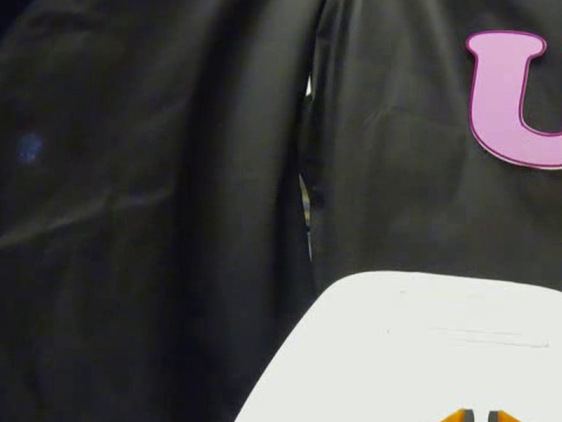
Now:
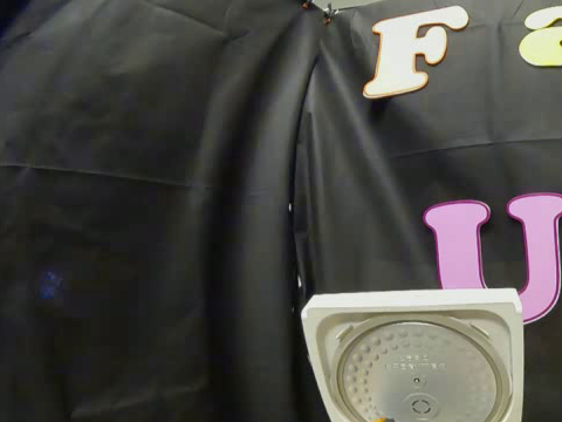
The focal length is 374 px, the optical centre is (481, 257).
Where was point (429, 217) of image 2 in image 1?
[473, 42]
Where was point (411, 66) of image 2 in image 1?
out of view
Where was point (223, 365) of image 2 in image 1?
[199, 177]
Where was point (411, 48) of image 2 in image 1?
out of view
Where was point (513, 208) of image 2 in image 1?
out of view
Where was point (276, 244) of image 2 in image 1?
[293, 51]
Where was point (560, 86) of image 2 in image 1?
out of view
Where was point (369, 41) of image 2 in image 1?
out of view
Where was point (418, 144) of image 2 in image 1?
out of view
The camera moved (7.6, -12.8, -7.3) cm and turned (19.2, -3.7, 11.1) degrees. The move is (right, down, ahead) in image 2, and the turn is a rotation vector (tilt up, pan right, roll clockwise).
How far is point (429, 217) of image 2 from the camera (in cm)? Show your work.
Match in image 1: (473, 42)
Lens distortion: too large to triangulate
Depth by eye ≈ 79.9 cm
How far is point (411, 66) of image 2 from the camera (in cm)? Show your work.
Match in image 1: out of view, so can't triangulate
Depth by eye ≈ 83.1 cm
